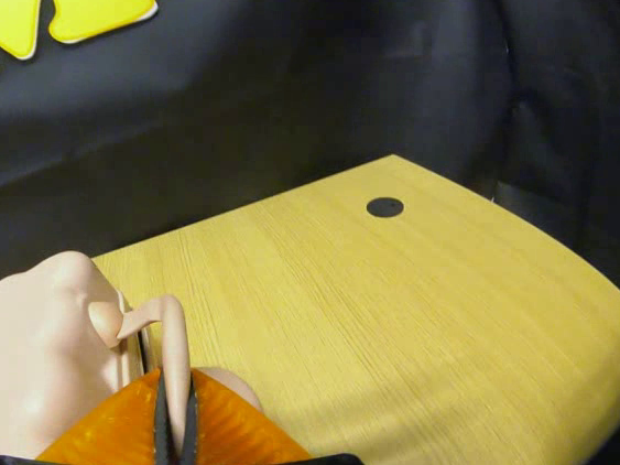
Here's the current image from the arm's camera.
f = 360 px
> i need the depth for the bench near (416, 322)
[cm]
32.2
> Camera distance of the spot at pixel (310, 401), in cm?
26.1
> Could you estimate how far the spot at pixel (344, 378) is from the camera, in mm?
279
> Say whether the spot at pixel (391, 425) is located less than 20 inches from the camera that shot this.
yes
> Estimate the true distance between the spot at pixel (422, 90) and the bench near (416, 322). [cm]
47.9
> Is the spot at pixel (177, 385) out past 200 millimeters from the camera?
no
